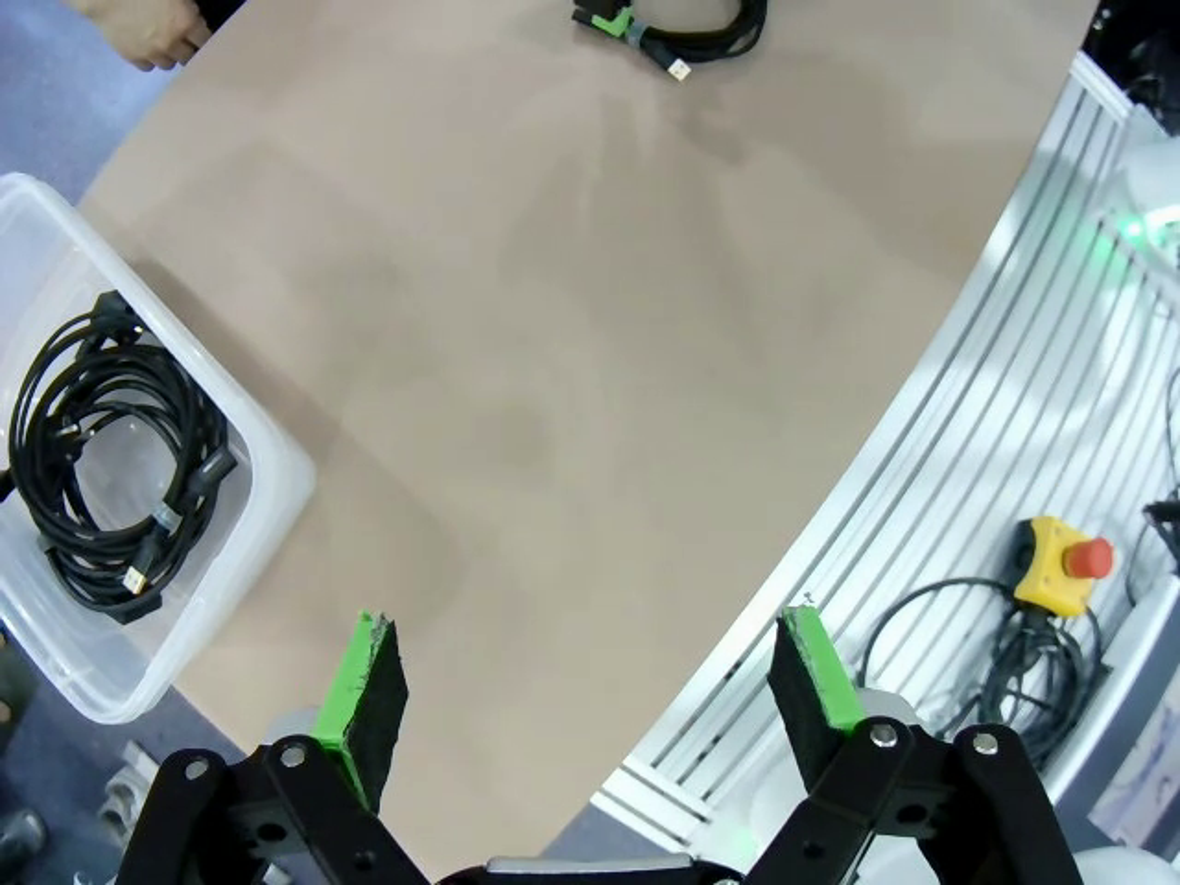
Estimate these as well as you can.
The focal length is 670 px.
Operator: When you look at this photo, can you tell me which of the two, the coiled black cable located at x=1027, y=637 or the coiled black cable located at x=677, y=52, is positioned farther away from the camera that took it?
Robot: the coiled black cable located at x=1027, y=637
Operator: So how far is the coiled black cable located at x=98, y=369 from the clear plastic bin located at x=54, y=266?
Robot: 11.7cm
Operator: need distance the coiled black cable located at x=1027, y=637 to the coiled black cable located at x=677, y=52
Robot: 59.1cm
